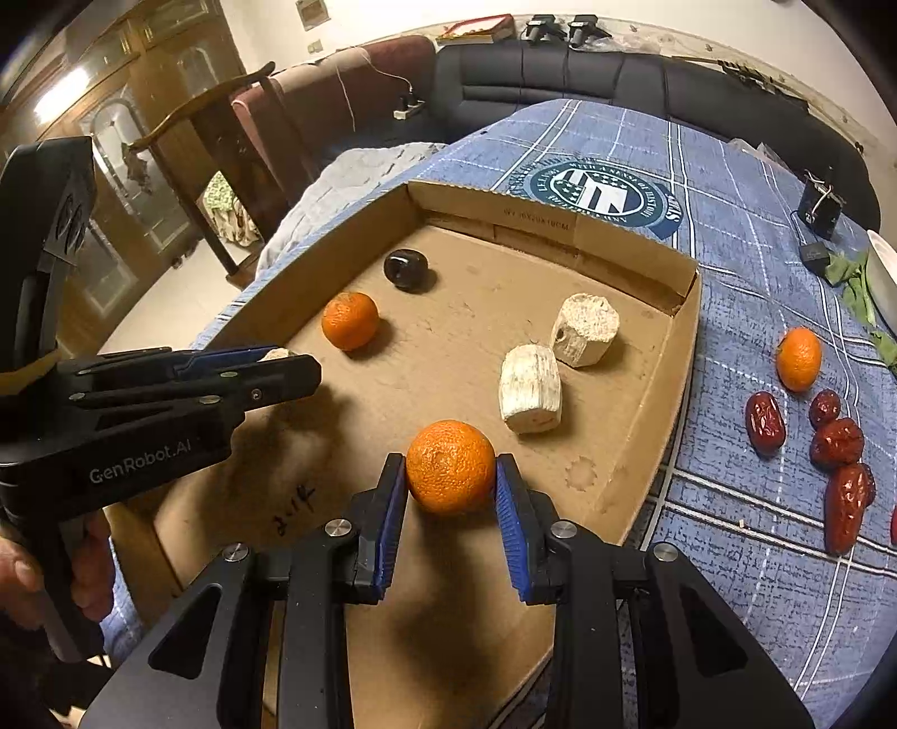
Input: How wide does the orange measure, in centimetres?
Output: 3 cm.
